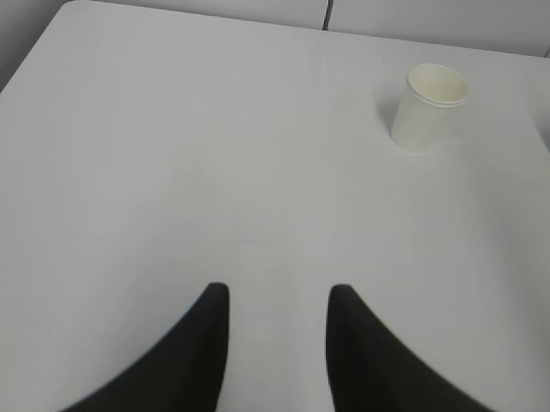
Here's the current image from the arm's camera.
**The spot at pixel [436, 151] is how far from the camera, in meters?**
The camera is 0.530 meters from the spot at pixel [436, 151].

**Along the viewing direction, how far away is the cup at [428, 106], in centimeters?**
Around 46.1 centimeters.

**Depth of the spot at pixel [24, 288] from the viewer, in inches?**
The camera is 14.0 inches from the spot at pixel [24, 288].

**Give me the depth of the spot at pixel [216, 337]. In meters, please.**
I'd say 0.096 meters.

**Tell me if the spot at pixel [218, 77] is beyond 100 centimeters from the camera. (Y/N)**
N

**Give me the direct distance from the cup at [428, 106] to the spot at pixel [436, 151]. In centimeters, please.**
Best guess: 8.8 centimeters.

